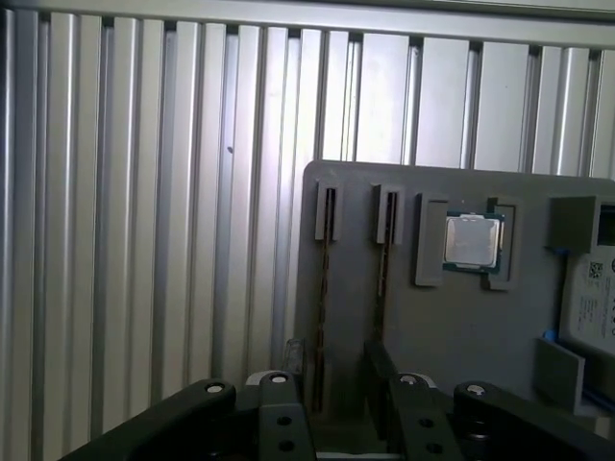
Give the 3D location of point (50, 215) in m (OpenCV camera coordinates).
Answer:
(-0.168, -0.012, 0.245)

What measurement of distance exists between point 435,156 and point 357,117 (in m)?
0.056

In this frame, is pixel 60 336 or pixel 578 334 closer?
pixel 578 334

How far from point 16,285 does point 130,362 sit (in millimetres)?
90

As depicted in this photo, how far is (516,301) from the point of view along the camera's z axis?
0.245 meters

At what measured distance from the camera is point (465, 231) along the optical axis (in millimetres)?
235

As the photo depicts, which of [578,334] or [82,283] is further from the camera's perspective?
[82,283]

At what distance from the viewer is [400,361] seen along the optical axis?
24.6 centimetres

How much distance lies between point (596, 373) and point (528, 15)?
22.5 cm

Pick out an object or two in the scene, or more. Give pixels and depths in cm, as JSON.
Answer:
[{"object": "ram", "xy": [325, 273], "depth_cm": 23.8}, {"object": "boxy silver hard drive", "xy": [588, 299], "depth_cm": 22.0}, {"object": "square silver processor chip", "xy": [473, 240], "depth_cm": 23.4}, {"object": "flat grey plastic holder plate", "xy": [453, 337], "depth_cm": 24.6}]

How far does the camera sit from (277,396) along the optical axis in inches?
3.98

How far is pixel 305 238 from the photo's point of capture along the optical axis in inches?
9.48

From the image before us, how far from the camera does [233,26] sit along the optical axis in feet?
0.795

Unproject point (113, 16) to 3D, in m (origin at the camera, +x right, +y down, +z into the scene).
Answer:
(-0.124, -0.139, 0.240)

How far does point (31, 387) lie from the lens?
0.825ft

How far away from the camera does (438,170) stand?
240mm

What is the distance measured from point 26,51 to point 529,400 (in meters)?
0.397
